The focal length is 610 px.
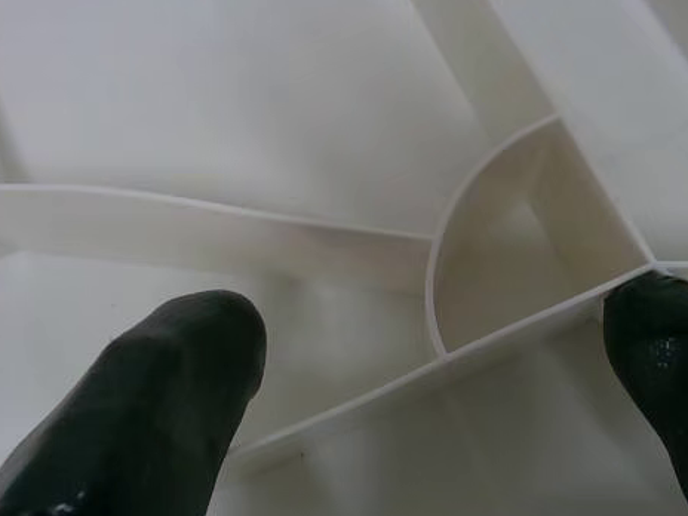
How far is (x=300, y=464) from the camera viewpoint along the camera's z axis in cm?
12.4

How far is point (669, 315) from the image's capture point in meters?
0.078

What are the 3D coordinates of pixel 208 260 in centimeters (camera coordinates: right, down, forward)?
(-3.1, 0.1, 13.5)

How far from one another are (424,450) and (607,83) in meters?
0.101

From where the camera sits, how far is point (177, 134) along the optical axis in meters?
0.172

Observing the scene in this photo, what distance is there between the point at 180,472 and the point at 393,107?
0.119 meters

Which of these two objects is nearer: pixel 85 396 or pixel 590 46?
pixel 85 396

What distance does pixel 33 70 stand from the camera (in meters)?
0.191

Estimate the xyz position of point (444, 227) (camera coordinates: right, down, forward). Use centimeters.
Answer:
(2.1, -0.6, 12.0)

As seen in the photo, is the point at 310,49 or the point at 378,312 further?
the point at 310,49

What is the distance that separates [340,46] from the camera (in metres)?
0.174

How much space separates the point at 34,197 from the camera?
134mm

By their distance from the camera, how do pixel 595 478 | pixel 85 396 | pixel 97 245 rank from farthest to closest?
1. pixel 97 245
2. pixel 595 478
3. pixel 85 396

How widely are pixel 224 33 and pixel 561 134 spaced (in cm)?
11.2

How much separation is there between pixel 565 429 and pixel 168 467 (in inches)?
3.01

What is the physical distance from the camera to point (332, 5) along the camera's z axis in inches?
7.10

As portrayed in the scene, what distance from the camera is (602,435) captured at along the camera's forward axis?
0.108m

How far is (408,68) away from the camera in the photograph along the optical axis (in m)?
0.167

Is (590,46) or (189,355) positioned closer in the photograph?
(189,355)

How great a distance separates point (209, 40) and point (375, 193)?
0.252 ft

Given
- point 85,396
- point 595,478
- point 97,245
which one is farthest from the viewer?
point 97,245

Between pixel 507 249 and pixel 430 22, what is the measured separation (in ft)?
0.263

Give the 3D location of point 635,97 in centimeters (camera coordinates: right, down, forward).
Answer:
(7.4, -4.1, 14.3)
